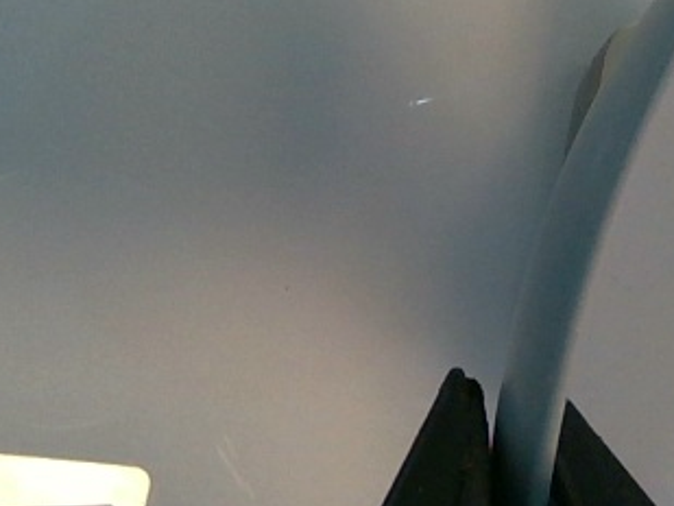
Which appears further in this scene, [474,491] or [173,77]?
[173,77]

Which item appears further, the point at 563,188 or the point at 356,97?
the point at 356,97

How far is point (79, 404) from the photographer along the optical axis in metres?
0.361

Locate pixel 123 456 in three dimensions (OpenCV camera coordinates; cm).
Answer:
(-8.6, 8.3, 36.8)

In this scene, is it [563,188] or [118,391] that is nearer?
[563,188]

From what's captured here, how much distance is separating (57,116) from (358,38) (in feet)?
0.500

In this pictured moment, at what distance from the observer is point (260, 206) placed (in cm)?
40.4

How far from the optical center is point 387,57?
1.444 feet

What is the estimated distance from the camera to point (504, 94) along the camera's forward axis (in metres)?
0.477

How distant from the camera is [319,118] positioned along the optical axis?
16.56 inches

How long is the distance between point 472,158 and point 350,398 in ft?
0.470

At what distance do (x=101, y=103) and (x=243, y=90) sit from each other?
65 mm

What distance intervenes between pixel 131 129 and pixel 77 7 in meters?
0.054

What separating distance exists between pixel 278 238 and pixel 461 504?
334 mm

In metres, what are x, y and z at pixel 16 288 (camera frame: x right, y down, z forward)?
(-0.123, 0.014, 0.350)

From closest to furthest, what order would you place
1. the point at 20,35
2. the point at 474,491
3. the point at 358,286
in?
the point at 474,491 → the point at 20,35 → the point at 358,286

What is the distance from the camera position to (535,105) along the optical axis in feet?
1.598

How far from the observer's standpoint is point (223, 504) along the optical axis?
1.276 ft

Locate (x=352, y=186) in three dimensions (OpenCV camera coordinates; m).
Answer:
(0.008, -0.033, 0.428)

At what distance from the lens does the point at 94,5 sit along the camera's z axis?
37.0cm

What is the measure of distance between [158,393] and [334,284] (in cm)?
9.7

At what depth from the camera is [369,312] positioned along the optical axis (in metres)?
0.429

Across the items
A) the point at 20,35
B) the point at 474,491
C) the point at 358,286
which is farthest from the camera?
the point at 358,286
